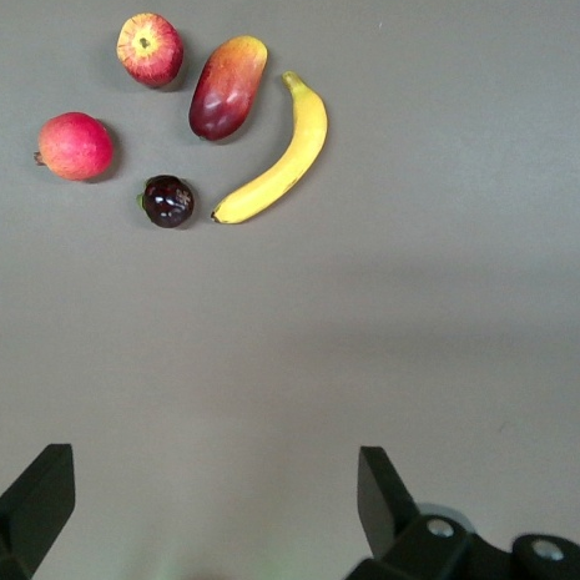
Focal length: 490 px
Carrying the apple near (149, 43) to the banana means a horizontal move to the right in the frame.
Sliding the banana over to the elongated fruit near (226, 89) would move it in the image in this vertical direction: up.
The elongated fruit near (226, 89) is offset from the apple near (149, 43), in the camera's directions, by 81 mm right, 44 mm down and 13 mm forward.
